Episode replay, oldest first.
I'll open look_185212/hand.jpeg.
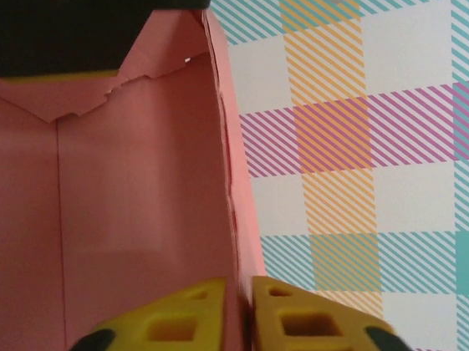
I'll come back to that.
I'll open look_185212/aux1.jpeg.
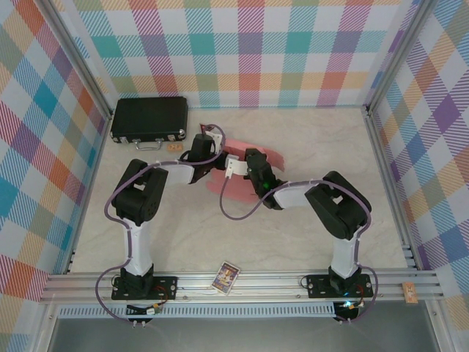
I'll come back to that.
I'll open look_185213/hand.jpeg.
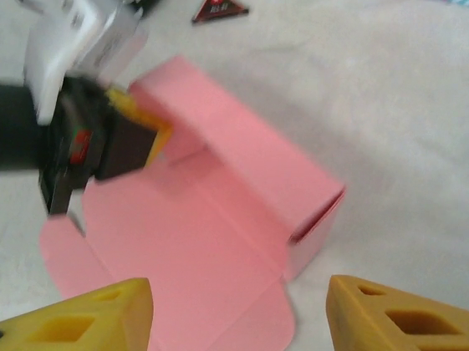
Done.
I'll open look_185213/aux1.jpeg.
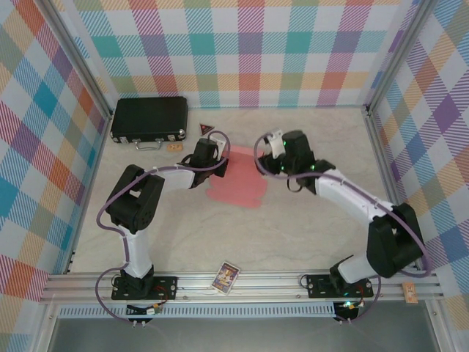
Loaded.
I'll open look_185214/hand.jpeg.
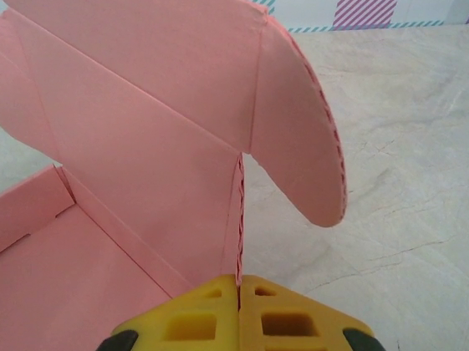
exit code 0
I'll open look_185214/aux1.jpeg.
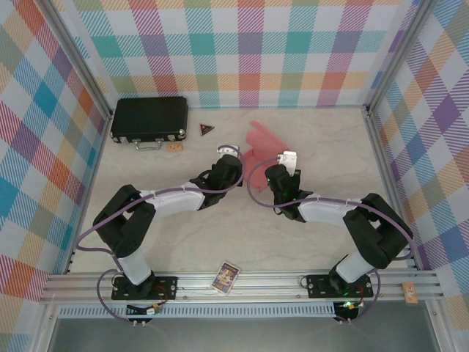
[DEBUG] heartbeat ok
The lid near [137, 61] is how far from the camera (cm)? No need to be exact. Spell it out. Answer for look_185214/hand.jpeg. ten centimetres
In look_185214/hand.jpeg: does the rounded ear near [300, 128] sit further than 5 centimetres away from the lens yes
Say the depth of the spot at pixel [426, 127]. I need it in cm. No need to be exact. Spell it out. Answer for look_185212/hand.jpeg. thirty-six centimetres
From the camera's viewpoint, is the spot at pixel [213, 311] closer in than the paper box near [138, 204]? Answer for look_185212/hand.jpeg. yes
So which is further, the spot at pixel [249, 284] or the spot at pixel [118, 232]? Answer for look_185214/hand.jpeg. the spot at pixel [118, 232]
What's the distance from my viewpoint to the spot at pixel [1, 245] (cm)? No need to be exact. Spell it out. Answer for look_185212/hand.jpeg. fourteen centimetres
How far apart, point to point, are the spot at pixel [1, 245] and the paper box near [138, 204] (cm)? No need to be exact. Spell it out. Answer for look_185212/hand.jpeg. six centimetres
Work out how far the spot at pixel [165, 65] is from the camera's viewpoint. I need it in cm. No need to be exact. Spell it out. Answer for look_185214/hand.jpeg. nine centimetres
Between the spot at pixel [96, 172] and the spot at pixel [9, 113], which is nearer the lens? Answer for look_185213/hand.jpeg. the spot at pixel [9, 113]
